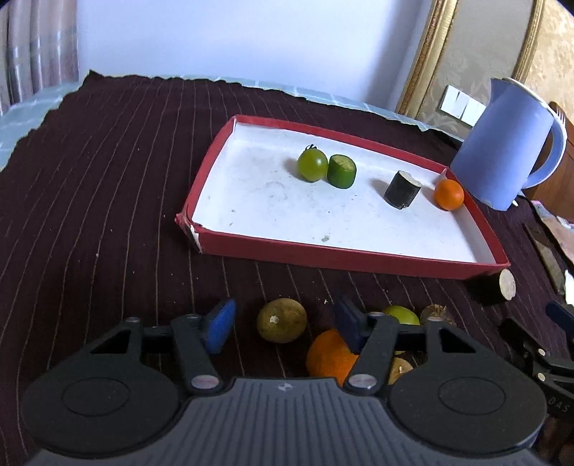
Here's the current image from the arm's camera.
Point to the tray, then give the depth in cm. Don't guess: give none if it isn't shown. (323, 252), 18 cm
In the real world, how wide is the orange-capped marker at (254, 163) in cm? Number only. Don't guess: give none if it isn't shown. none
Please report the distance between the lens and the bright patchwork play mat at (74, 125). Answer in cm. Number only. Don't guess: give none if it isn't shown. none
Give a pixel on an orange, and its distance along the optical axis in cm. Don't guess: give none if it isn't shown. (329, 355), 13 cm
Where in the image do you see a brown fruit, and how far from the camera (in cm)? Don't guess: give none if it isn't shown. (281, 320), 15 cm
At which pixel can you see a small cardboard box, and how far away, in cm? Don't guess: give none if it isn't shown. none
